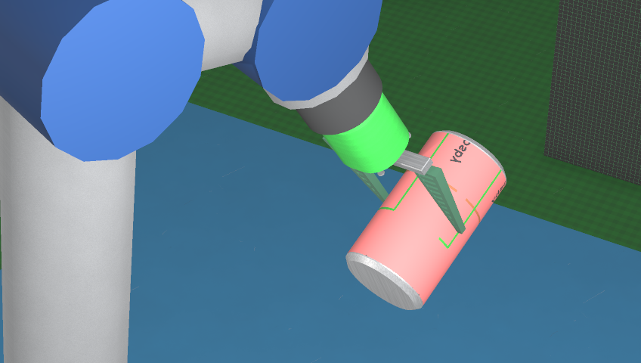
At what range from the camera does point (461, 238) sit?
1.064m

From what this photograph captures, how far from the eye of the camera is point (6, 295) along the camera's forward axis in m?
0.853

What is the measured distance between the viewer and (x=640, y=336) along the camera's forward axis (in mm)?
1487

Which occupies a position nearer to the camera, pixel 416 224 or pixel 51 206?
pixel 51 206

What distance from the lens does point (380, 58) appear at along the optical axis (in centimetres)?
316.4

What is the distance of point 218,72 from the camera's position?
3.138 metres

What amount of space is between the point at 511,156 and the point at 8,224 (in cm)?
216.7

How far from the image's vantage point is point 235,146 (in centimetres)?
172.5

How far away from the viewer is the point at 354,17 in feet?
2.941

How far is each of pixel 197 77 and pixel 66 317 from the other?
165mm

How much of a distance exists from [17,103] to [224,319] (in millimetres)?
794

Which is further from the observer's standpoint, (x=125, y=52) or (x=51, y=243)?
(x=51, y=243)

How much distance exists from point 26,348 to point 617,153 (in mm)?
2095

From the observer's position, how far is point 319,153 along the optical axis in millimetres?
1712

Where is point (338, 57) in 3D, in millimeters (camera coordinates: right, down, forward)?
(11, -76, 905)

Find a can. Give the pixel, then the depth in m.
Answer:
(419,225), 1.046 m

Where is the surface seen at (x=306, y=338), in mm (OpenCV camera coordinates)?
(-14, 158, 1494)

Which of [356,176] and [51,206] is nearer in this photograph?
[51,206]
